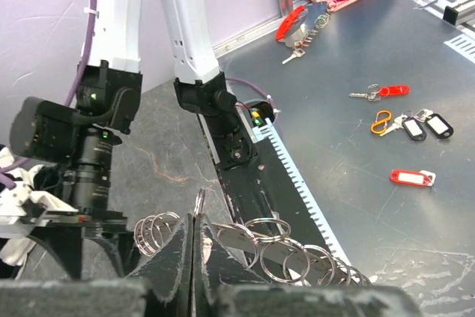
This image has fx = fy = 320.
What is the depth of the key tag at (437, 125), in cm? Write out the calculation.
Real span ≈ 4.2 cm
Opposite edges: (429, 116), (449, 137)
Span in the image = sqrt((449 - 429)^2 + (137 - 116)^2) = 29 px
Depth = focal length * real span / span in the image = 320 * 4.2 / 29 = 46.3 cm
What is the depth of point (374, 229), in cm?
44.4
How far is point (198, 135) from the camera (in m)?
0.685
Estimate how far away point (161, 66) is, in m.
0.857
